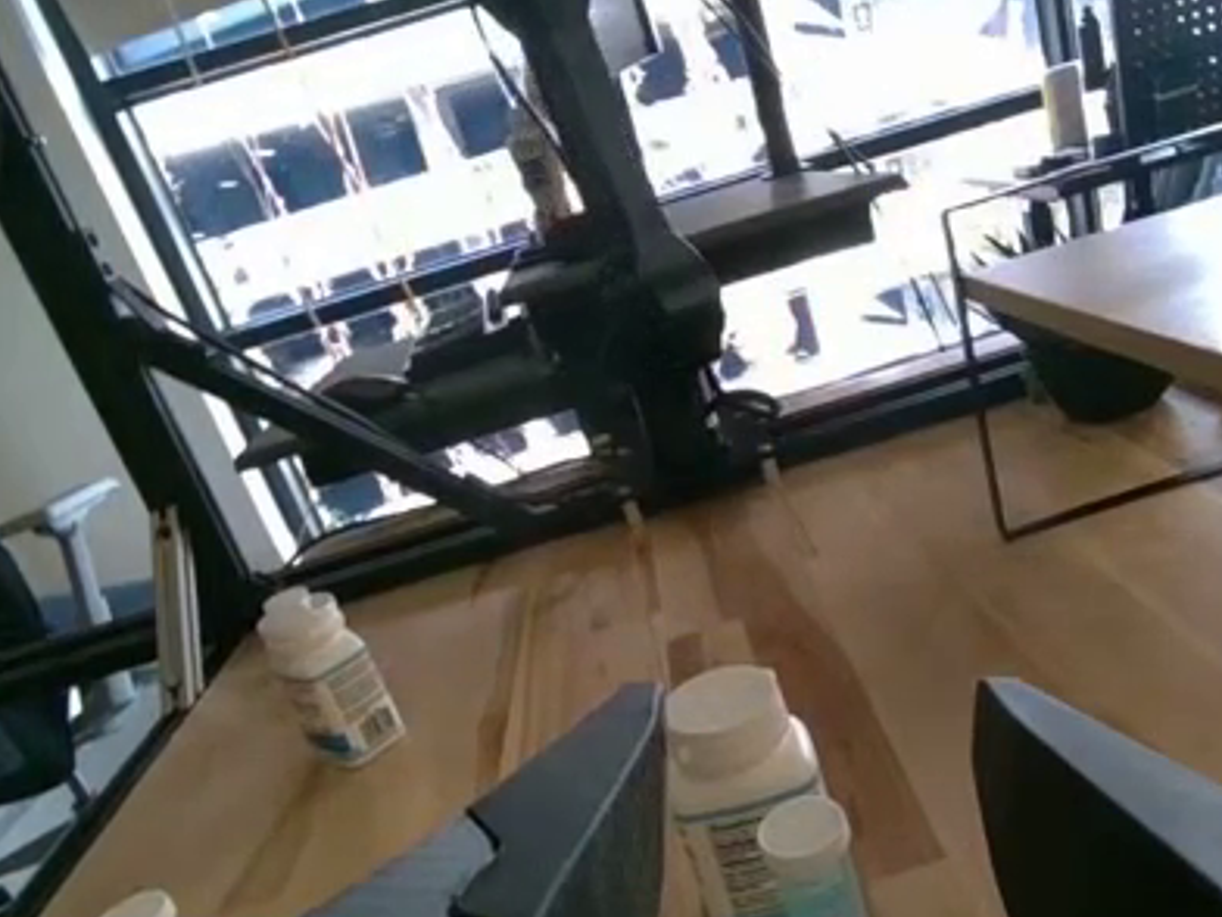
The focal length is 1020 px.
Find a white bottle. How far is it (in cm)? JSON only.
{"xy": [322, 659], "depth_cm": 50.3}
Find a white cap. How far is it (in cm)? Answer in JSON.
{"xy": [805, 828], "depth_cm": 29.3}
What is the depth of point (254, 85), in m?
3.04
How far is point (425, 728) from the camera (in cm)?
54.1
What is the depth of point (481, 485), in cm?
73.7
